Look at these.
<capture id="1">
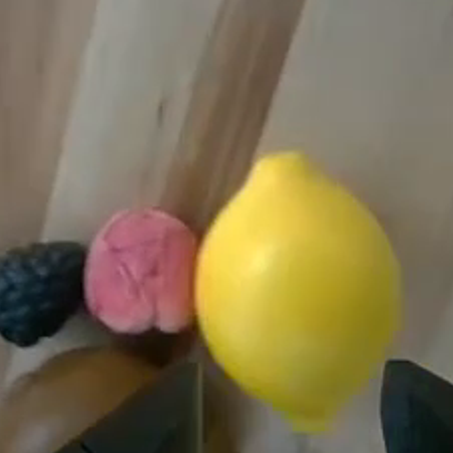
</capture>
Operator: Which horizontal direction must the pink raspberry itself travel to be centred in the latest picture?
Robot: right
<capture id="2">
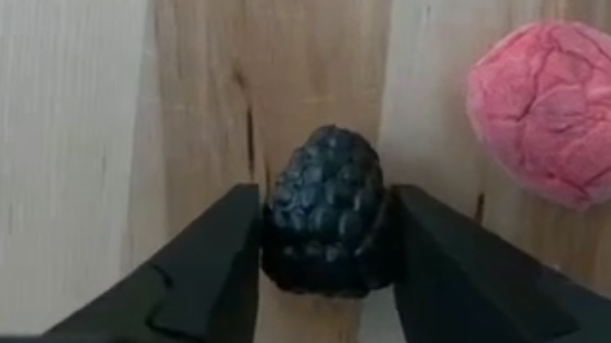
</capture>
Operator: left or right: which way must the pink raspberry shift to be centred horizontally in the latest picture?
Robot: left
